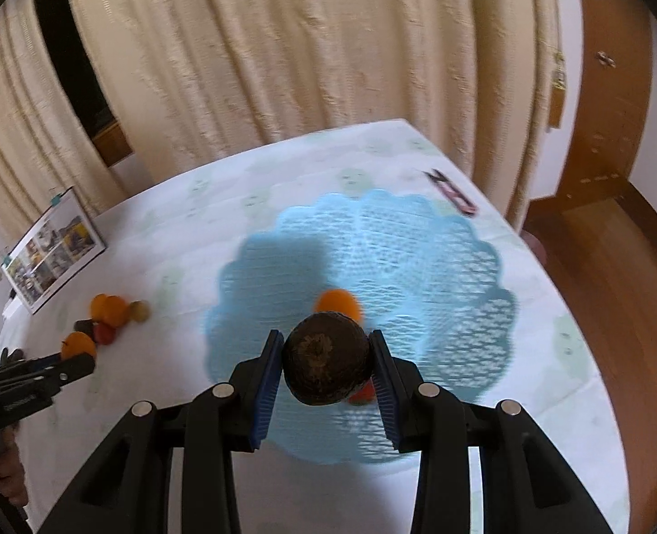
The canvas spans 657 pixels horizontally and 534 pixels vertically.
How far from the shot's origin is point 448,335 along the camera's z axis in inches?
7.34

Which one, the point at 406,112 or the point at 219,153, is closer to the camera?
the point at 219,153

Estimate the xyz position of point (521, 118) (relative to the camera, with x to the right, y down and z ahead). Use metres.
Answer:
(0.557, -0.428, 0.572)

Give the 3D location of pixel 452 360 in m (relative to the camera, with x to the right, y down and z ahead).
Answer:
(0.085, 0.063, 0.168)

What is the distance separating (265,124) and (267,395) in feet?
1.993

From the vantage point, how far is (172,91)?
0.478 m

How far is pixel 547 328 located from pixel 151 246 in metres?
0.497

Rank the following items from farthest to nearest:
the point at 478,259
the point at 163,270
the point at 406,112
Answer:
the point at 406,112 > the point at 163,270 > the point at 478,259

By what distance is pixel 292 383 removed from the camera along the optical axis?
11.0 cm

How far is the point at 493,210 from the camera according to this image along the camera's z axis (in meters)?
0.274

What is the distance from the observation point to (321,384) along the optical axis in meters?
0.104

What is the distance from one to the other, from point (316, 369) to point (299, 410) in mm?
76

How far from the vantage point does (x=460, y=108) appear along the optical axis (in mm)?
596

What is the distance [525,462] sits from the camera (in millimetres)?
42

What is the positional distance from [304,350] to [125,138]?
85.1 centimetres

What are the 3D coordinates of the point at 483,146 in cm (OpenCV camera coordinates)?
(47.8, -37.2, 70.2)

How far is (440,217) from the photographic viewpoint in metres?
0.213

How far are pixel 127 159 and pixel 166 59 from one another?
1.260 feet

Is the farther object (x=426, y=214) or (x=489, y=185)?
(x=489, y=185)

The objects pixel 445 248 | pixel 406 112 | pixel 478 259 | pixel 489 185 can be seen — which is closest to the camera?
pixel 478 259

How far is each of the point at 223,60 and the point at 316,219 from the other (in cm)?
57.5

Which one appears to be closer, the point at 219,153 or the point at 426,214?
the point at 426,214

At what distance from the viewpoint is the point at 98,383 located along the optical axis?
0.221m
